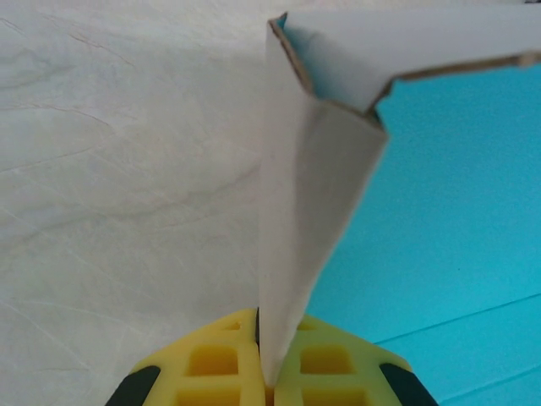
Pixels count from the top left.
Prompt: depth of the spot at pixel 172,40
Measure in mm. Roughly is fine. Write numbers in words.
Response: Two hundred sixty-two millimetres.

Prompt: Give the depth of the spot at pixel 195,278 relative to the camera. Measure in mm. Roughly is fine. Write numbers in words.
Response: One hundred ninety-eight millimetres.

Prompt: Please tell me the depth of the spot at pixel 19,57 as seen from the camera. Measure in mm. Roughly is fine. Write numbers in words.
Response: Two hundred twenty-six millimetres.

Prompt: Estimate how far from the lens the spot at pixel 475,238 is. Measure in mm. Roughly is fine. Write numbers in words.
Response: One hundred thirty-two millimetres.

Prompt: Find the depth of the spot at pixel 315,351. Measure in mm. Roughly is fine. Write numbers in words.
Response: Sixty-nine millimetres.

